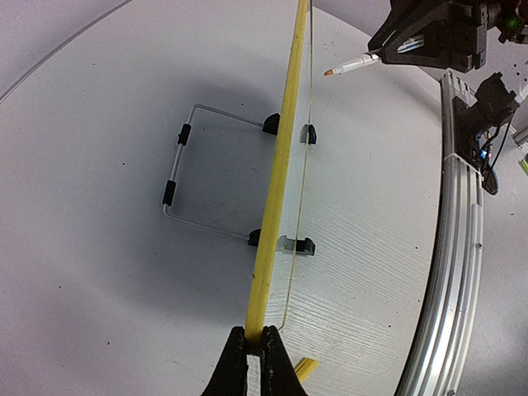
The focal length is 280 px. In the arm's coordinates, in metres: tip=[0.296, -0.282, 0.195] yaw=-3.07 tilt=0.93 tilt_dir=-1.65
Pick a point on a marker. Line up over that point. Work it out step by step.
Marker: at (369, 58)
Spot straight below the gripper: (218, 328)
Gap right in the image ≈ 0.086 m
Gap up in the image ≈ 0.183 m
Image right, in the arm's axes = (cos(yaw), sin(yaw)) = (cos(-3.07), sin(-3.07)) = (-0.997, -0.072)
Image up, in the arm's axes = (-sin(yaw), cos(yaw)) = (0.072, -0.997)
Move = gap right × image right + gap up × image up = 0.086 × (-0.997, -0.072) + 0.183 × (0.072, -0.997) = (-0.073, -0.189) m
Target = tip + move = (0.296, -0.282) + (-0.073, -0.189) = (0.223, -0.471) m
Distance to move = √((-0.073)² + (-0.189)²) = 0.203 m
Already lined up (within 0.02 m)? 0.203 ≥ 0.02, so no
